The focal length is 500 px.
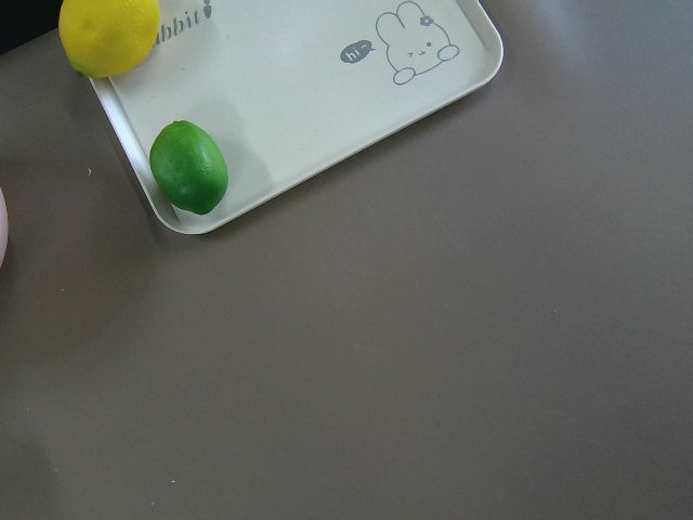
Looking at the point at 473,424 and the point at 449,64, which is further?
the point at 449,64

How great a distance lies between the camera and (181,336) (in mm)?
389

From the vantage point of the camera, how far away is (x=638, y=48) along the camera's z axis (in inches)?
15.94

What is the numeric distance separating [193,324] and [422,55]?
0.925 feet

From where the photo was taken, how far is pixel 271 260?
39.4 centimetres

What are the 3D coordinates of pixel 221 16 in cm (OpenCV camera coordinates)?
(-10.5, -20.5, 42.0)

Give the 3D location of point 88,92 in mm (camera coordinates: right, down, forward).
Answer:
(-215, -141, 417)

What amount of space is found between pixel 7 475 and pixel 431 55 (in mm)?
465

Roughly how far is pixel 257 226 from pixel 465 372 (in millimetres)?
195

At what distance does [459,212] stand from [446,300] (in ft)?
0.228

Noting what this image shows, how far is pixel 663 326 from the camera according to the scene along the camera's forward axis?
14.83 inches

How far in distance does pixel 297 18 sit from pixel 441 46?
0.397 feet

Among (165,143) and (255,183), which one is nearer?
(165,143)

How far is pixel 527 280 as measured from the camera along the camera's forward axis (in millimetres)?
385

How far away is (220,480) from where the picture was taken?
374 mm

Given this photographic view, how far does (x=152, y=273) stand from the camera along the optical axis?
396mm

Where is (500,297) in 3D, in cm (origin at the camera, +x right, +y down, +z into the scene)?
(11.7, 2.6, 38.4)

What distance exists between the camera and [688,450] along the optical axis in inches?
14.38

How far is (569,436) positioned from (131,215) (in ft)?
1.231

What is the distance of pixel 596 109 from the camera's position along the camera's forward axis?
40.0 centimetres

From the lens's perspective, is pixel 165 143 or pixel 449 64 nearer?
pixel 165 143
